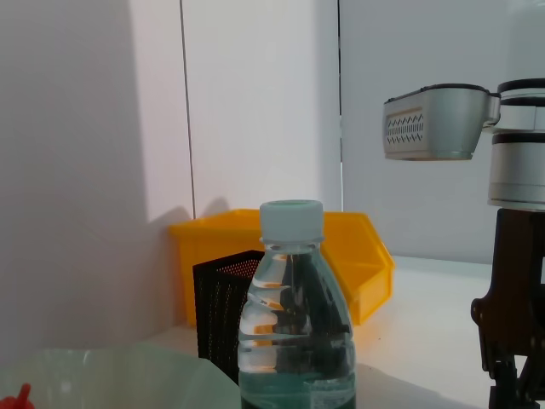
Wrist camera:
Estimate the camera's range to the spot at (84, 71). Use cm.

49.6 cm.

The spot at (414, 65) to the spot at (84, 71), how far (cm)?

58.8 cm.

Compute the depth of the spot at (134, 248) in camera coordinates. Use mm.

552 mm.

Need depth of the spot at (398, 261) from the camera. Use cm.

89.8 cm.

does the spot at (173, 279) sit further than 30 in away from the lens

No.

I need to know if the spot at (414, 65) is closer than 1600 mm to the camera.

Yes.

